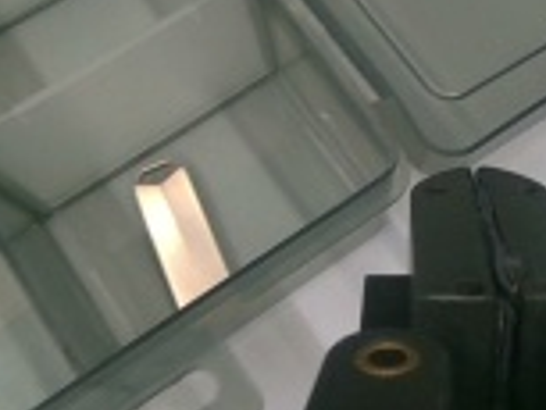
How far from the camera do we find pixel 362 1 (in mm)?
190

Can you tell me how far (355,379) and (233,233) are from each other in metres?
0.110

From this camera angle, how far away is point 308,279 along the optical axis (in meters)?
0.172

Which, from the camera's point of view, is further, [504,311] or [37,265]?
[37,265]

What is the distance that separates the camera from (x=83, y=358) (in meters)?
0.173

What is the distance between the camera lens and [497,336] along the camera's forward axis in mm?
76

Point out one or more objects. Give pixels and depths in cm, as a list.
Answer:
- short shiny bar (176, 237): 17.3 cm

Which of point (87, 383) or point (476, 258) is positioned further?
point (87, 383)

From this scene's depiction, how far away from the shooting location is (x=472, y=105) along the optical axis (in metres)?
0.179

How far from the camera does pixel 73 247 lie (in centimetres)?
18.0

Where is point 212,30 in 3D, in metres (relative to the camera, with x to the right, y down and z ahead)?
(-0.011, -0.035, 0.158)

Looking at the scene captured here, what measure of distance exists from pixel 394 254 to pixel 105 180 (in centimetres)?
6.8

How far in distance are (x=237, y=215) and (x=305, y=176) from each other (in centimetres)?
1.8

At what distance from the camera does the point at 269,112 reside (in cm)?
18.4

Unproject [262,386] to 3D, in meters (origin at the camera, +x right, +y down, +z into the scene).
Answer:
(-0.001, 0.039, 0.168)

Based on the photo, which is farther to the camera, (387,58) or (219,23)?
(387,58)

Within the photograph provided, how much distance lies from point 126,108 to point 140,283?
0.125 ft

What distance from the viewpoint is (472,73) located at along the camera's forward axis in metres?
0.181
